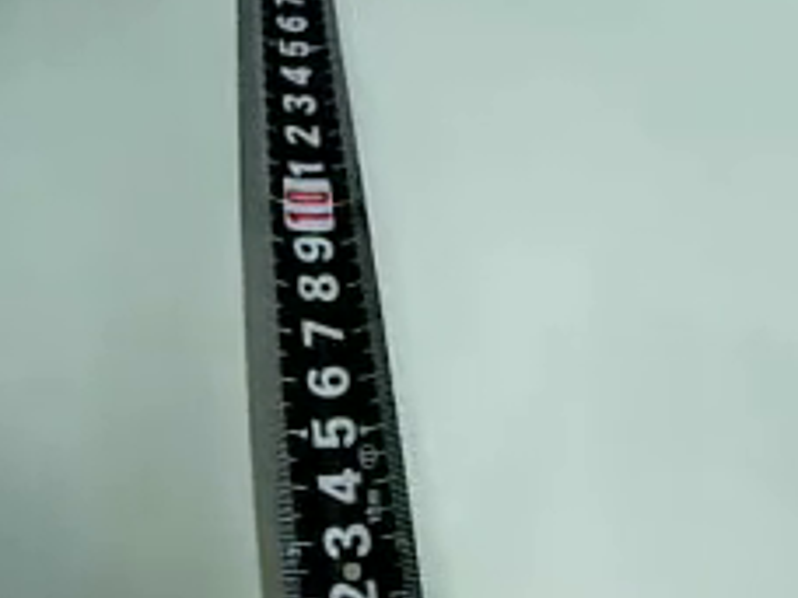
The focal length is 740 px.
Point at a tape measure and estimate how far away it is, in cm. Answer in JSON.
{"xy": [327, 421], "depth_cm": 13.8}
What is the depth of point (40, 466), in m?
0.142
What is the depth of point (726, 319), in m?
0.157
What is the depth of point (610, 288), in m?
0.160
